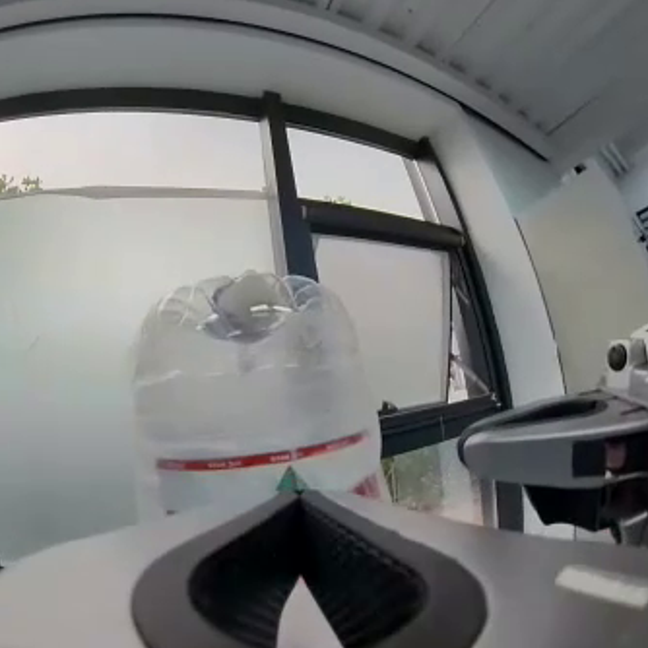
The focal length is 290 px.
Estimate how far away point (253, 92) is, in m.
1.106
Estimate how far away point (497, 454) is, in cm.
13.0
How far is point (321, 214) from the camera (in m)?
1.029
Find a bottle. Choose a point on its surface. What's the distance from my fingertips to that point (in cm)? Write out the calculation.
Where the fingertips would meet: pixel (323, 486), depth ≈ 11.0 cm
Bottle: pixel (247, 402), depth ≈ 21.4 cm
Forward = object depth − fingertip depth = 21.4 − 11.0 = 10.4 cm
Right of the fingertips ≈ -4.9 cm
Down from the fingertips ≈ -1.6 cm
Straight-line distance = √(forward² + right² + down²) = √(10.4² + (-4.9)² + (-1.6)²) = 11.6 cm
